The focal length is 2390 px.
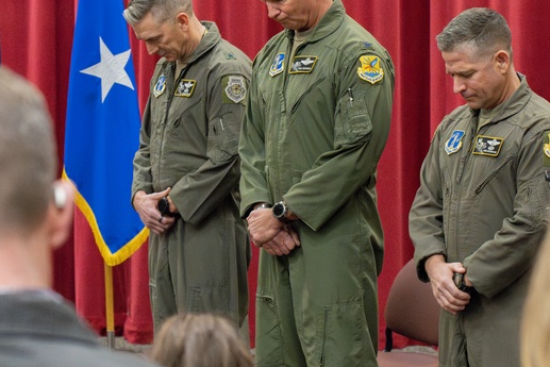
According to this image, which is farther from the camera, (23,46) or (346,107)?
(23,46)

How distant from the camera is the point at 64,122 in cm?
1240

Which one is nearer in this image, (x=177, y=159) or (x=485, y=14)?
(x=485, y=14)

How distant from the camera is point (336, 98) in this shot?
24.5 ft

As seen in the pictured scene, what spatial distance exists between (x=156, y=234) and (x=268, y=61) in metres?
0.95

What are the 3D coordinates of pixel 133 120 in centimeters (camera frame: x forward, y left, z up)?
(967, 57, 25)

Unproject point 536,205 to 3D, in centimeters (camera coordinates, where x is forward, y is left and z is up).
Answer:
(648, -71, -6)

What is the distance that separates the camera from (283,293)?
757 cm

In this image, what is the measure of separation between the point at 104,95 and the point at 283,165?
7.57 ft

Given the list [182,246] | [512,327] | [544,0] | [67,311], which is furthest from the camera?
[544,0]

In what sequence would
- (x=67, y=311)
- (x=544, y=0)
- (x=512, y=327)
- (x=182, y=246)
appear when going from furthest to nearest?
(x=544, y=0)
(x=182, y=246)
(x=512, y=327)
(x=67, y=311)

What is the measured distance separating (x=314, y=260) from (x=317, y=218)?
0.17 m

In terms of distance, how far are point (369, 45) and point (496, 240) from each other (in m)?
1.21

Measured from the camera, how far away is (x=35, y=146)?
6.98 ft

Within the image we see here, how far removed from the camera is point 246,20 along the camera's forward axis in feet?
37.3

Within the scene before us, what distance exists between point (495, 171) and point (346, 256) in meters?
0.79

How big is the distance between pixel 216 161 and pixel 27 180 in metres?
6.09

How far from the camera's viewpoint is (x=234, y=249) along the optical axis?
327 inches

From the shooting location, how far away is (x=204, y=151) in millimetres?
8473

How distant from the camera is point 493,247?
6.45m

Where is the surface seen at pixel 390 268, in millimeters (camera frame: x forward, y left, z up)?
(10979, -532, -390)

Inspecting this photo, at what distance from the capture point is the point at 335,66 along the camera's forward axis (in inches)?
294

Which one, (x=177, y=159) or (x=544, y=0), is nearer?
(x=177, y=159)
